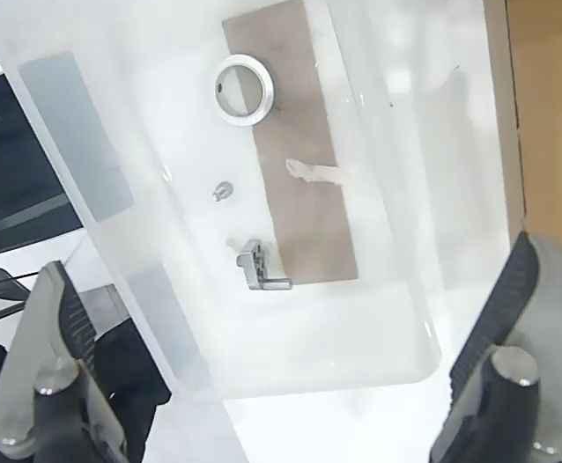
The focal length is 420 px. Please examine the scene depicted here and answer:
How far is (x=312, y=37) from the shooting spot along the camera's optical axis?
29.1 centimetres

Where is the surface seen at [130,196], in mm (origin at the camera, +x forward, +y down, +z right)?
(371, -31, -128)

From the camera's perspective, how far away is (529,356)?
0.080 metres

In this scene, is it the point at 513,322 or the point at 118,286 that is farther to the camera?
the point at 118,286

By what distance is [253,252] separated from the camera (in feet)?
1.150

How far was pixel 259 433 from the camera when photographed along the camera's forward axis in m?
0.450

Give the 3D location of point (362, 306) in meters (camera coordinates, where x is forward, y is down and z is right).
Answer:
(0.364, 0.064, 0.075)

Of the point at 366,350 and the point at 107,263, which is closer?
the point at 107,263

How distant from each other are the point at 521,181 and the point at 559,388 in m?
0.185

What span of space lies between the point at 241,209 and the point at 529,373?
11.34 inches

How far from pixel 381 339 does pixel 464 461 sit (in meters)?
0.317

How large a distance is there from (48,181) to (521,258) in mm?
866

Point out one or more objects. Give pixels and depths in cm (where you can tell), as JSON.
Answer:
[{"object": "bracket", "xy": [256, 268], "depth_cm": 34.8}, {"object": "pale scrap", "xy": [319, 171], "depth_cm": 32.6}, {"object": "screw", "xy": [221, 189], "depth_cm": 34.5}, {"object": "ring", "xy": [244, 91]}]

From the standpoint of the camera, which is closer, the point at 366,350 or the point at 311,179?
the point at 311,179

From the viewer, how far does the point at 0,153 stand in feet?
2.520

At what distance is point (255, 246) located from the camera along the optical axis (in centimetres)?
35.2

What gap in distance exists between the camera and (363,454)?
0.432 m

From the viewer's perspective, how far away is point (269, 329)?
0.394 m
